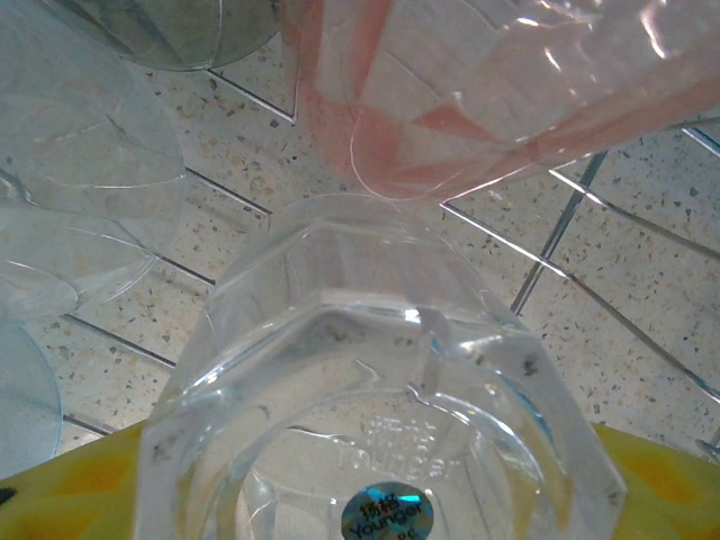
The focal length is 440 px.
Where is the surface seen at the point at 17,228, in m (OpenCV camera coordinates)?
(-0.123, -0.016, 0.156)

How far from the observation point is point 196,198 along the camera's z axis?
163mm

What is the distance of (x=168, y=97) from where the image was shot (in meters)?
0.158

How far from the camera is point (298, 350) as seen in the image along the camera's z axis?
0.071m

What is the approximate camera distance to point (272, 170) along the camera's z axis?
6.54 inches

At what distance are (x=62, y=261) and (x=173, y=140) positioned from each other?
6.0 cm

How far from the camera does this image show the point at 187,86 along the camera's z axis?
0.158 metres

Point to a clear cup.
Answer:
(371, 394)

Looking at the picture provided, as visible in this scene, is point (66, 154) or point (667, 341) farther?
point (667, 341)

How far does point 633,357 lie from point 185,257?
0.198 meters

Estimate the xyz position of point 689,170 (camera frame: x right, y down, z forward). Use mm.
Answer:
(144, -46, 191)

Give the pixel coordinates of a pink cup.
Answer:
(473,90)

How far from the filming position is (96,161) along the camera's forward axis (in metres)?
0.157

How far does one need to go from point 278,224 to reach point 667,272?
0.172 meters

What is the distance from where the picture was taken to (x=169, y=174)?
16.1 centimetres

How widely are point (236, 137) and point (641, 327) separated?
0.191 meters

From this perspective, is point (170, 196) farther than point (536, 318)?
No

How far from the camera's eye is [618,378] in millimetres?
198

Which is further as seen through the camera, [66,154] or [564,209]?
[564,209]
